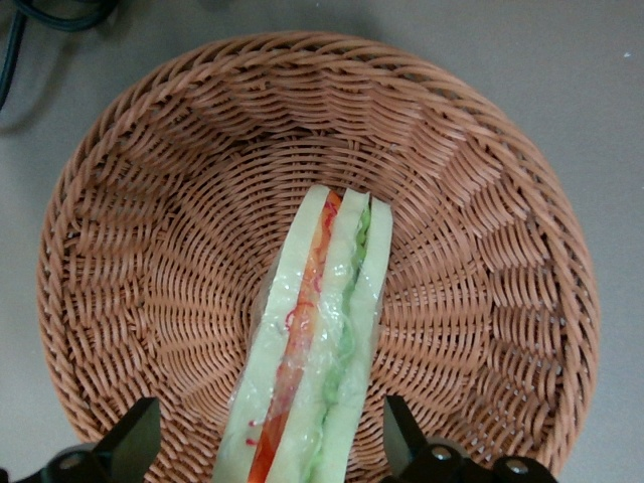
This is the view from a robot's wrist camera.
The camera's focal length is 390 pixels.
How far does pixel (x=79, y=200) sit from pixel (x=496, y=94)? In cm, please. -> About 22.9cm.
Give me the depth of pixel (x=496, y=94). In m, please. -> About 0.212m.
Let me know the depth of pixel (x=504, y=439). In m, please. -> About 0.199m.
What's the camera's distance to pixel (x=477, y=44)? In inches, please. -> About 8.2in.
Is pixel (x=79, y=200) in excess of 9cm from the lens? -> Yep.
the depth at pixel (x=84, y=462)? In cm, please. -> About 9.7cm.
